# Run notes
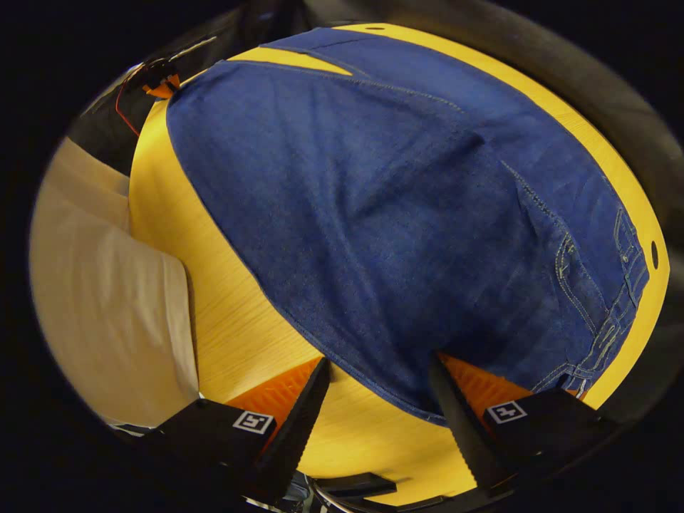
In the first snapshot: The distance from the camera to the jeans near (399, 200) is 13 cm.
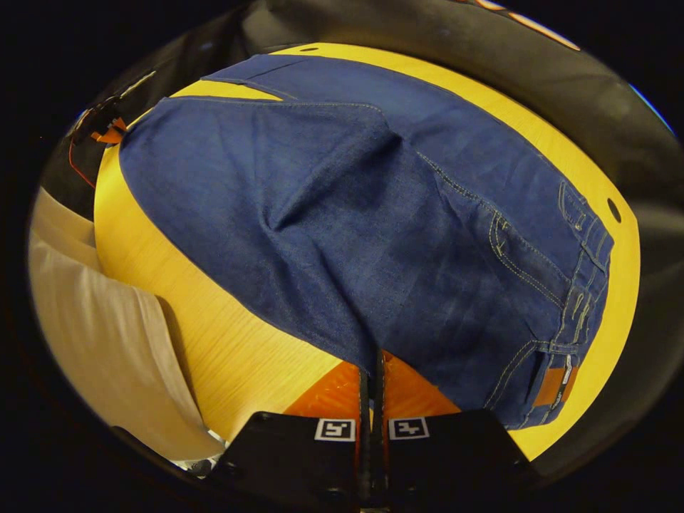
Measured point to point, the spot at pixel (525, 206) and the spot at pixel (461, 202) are 7 cm apart.
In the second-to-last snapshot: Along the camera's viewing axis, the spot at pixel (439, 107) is 13 cm out.
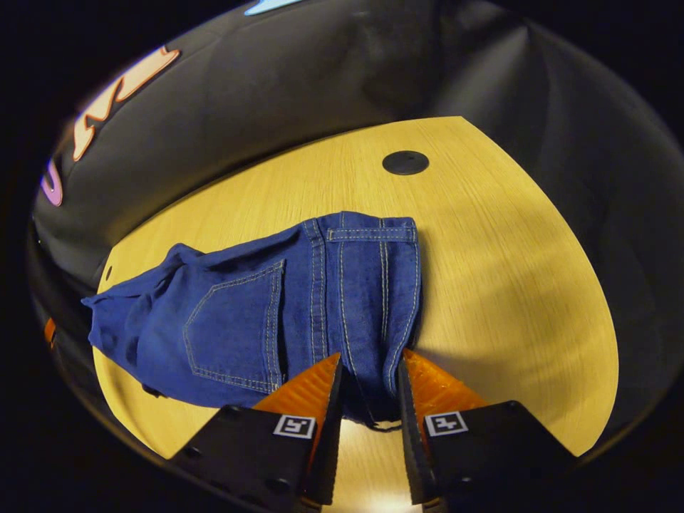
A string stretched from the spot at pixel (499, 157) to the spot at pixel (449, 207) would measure 13 cm.
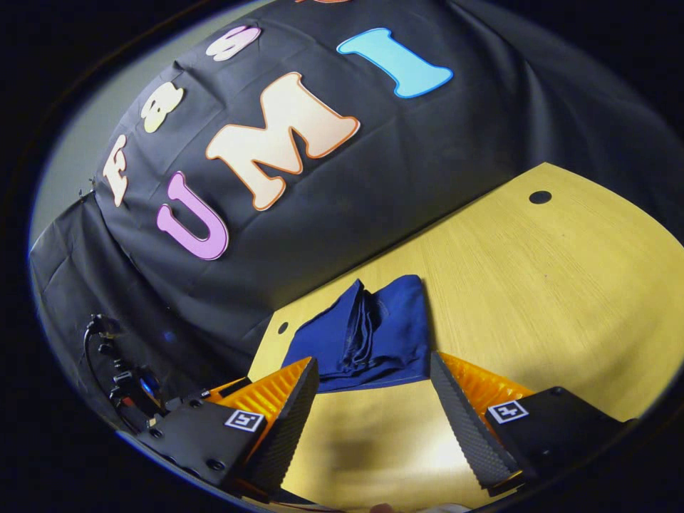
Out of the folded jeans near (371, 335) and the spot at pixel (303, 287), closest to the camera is the folded jeans near (371, 335).
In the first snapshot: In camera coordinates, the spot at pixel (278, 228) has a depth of 14 cm.
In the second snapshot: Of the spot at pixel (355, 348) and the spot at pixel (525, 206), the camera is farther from the spot at pixel (525, 206).
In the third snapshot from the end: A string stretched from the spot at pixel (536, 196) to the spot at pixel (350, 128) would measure 18 cm.
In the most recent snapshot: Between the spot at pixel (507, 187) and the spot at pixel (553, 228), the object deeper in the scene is the spot at pixel (507, 187).
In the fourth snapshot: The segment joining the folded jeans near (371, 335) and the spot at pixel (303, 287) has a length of 44 cm.
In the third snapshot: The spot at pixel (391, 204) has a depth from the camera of 23 cm.
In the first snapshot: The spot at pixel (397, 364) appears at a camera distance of 12 cm.
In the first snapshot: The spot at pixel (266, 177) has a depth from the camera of 15 cm.
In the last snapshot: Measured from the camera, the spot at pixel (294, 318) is 74 cm away.
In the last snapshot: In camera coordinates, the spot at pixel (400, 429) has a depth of 24 cm.
